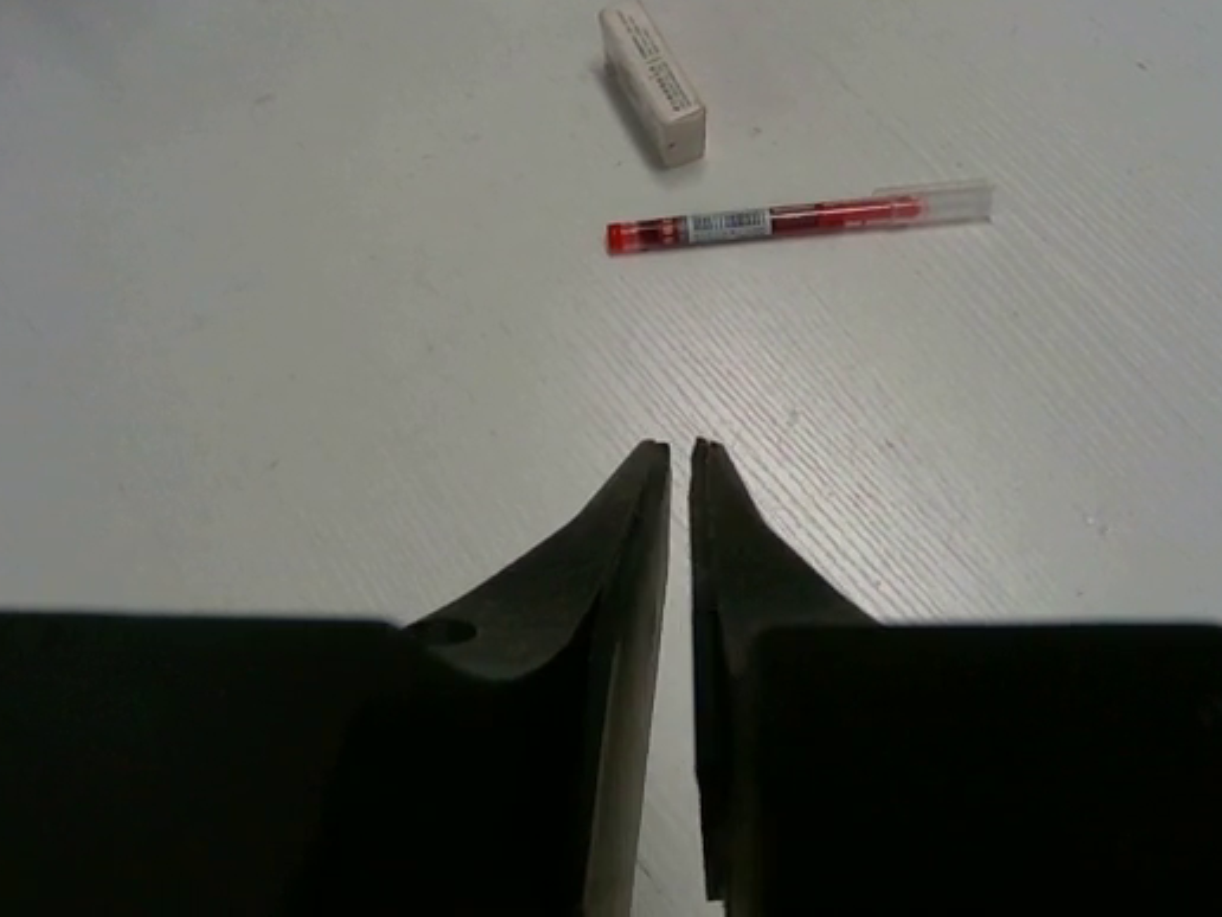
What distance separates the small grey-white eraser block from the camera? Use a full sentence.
The estimated depth of the small grey-white eraser block from the camera is 323 mm.
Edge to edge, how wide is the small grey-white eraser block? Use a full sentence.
The breadth of the small grey-white eraser block is about 21 mm.
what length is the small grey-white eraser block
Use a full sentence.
From one end to the other, the small grey-white eraser block is roughly 61 mm.
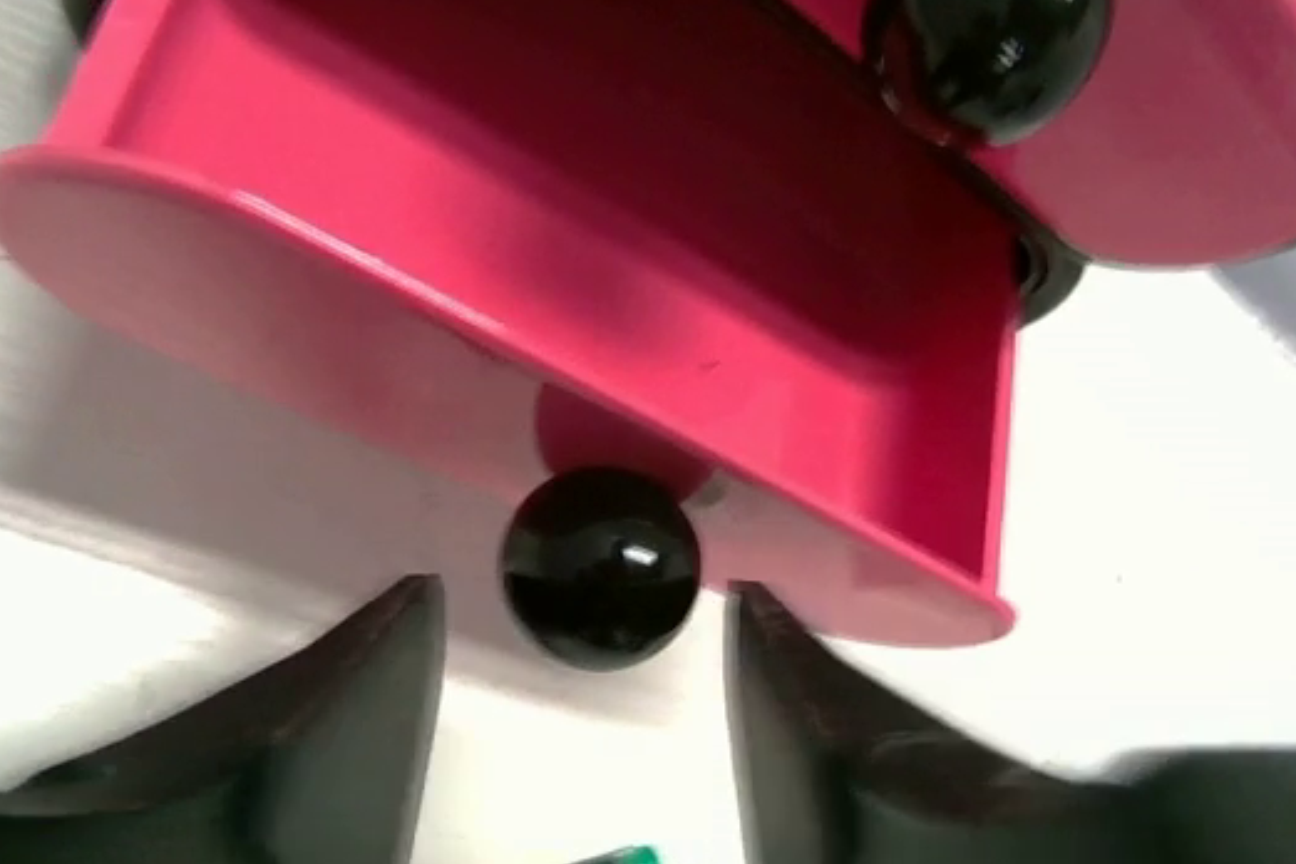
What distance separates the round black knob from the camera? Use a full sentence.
The estimated depth of the round black knob from the camera is 136 mm.
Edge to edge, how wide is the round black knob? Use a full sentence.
The breadth of the round black knob is about 29 mm.
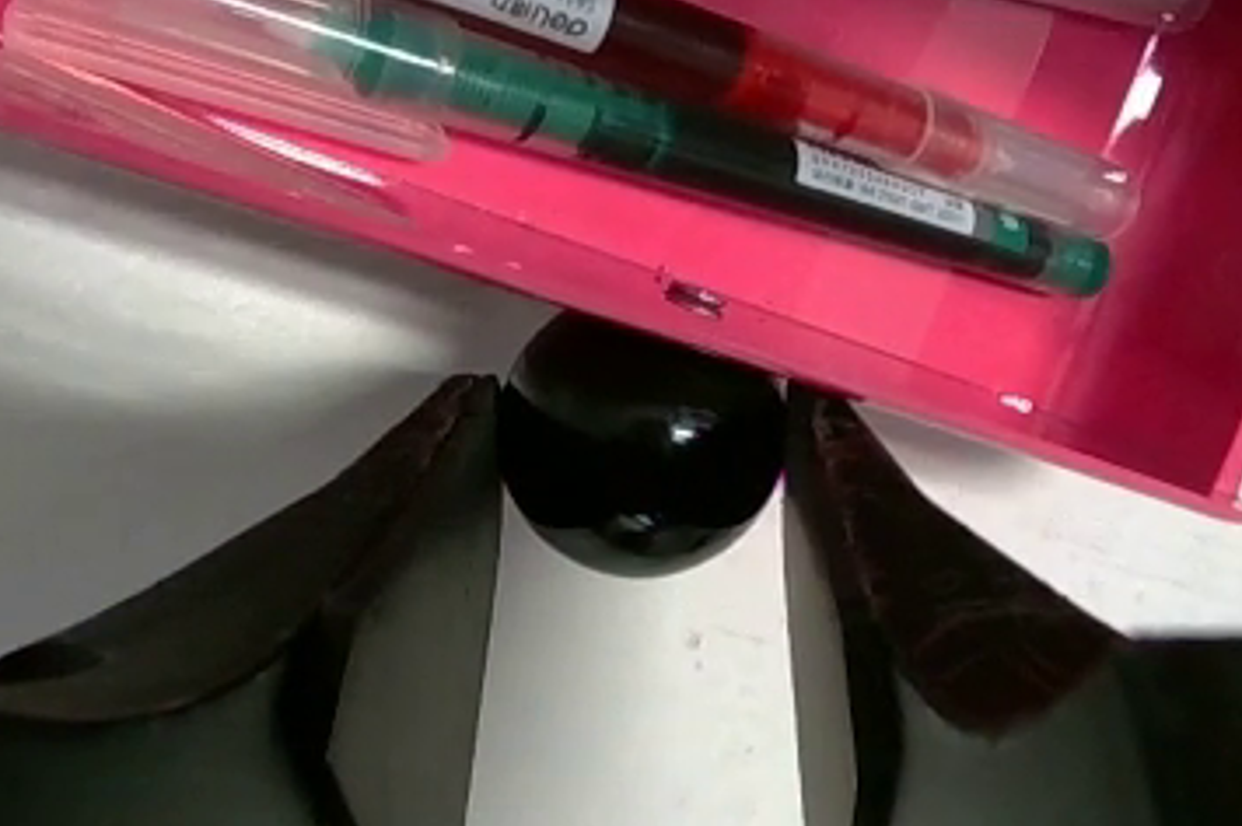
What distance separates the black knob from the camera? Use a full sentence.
The estimated depth of the black knob from the camera is 134 mm.
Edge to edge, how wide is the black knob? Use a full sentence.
The breadth of the black knob is about 29 mm.
